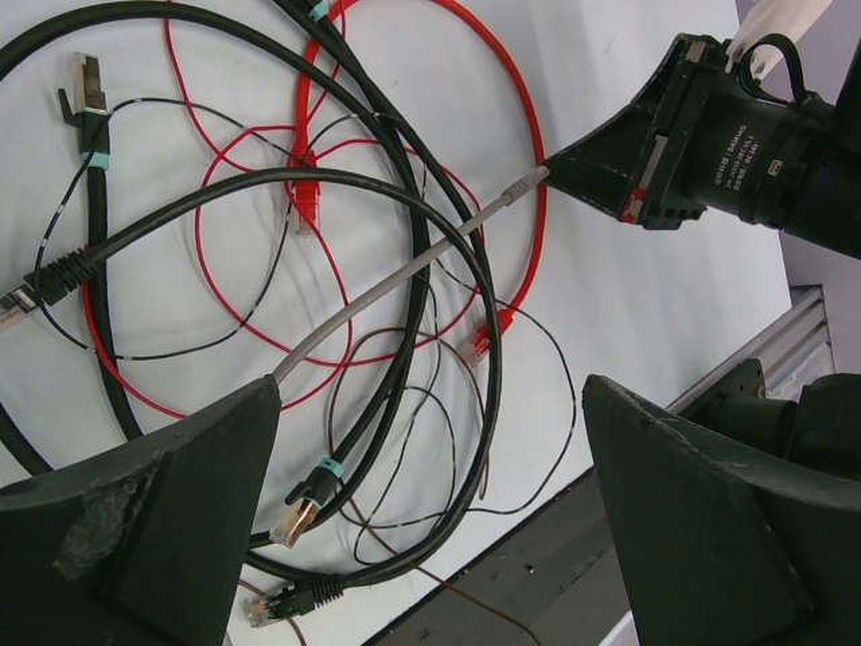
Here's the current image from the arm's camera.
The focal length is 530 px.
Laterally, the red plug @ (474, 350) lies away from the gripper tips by 2.7 cm right.
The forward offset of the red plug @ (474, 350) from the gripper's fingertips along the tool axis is 11.5 cm.
